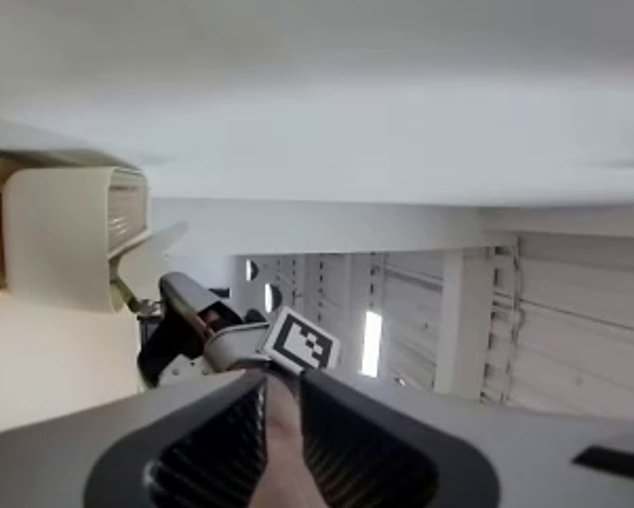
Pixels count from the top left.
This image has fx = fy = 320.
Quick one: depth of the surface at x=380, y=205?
Somewhere near 144.8 centimeters.
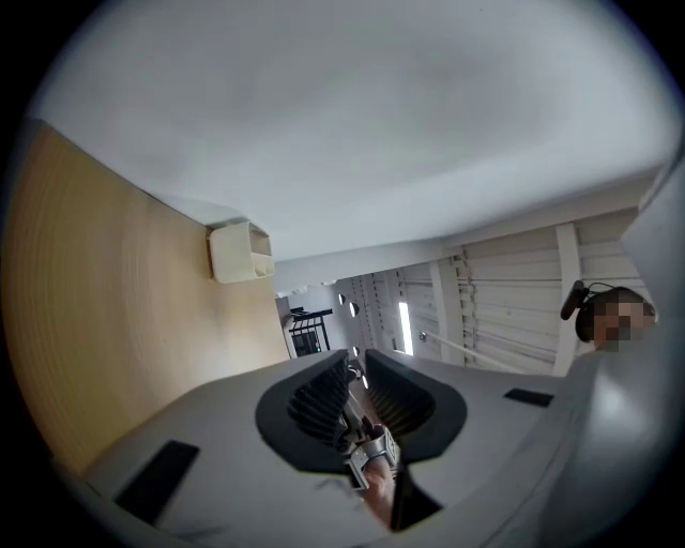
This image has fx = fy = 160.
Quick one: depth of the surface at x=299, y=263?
Somewhere near 132.4 centimeters.
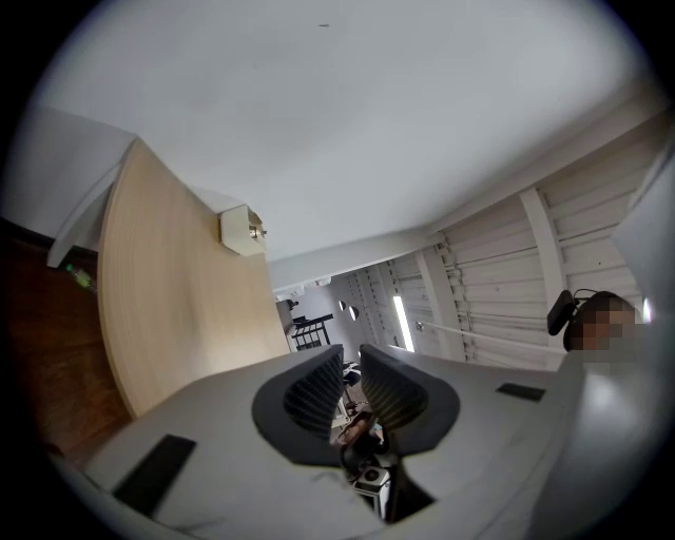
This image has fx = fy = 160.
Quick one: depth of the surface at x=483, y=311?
Somewhere near 149.7 centimeters.
